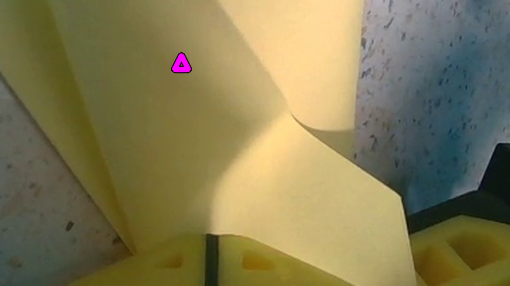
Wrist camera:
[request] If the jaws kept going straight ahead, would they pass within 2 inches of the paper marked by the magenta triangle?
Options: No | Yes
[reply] Yes
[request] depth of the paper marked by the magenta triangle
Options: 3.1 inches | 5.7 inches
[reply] 3.1 inches
